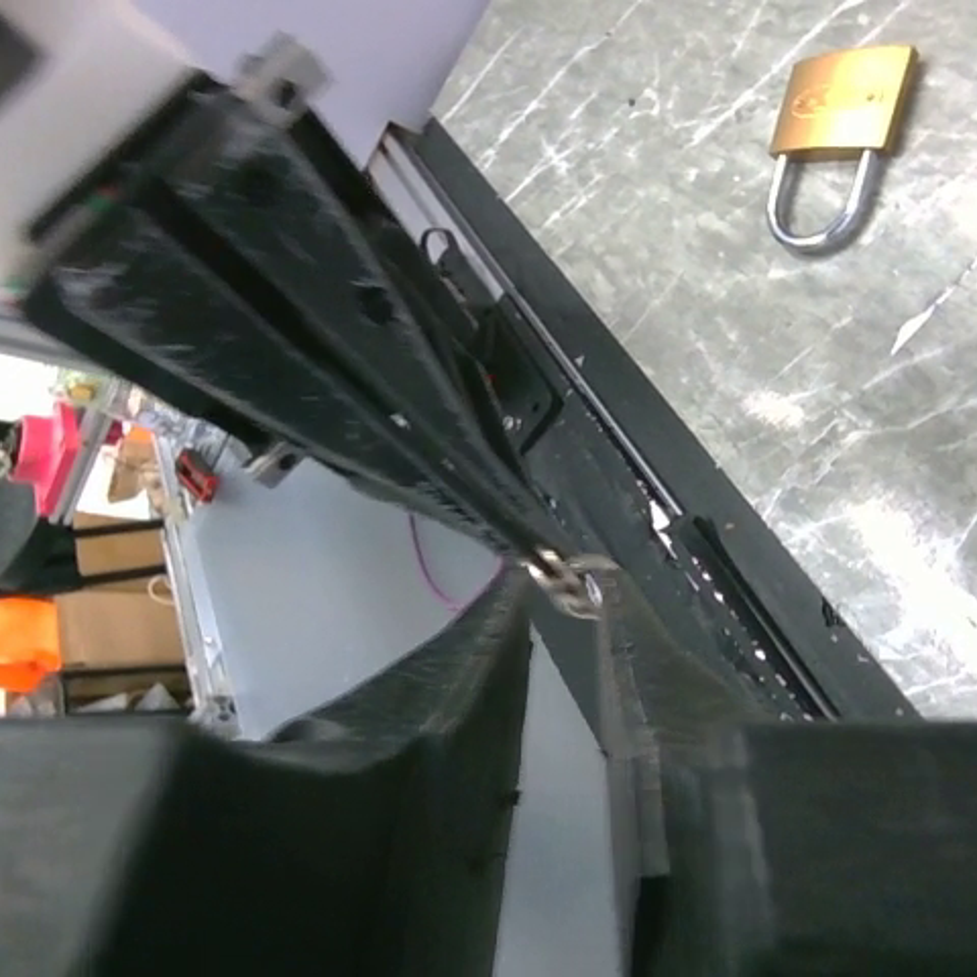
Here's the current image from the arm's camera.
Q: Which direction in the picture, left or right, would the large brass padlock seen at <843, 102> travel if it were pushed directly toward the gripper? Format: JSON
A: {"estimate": "left"}
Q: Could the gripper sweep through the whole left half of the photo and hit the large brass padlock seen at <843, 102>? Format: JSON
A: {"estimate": "no"}
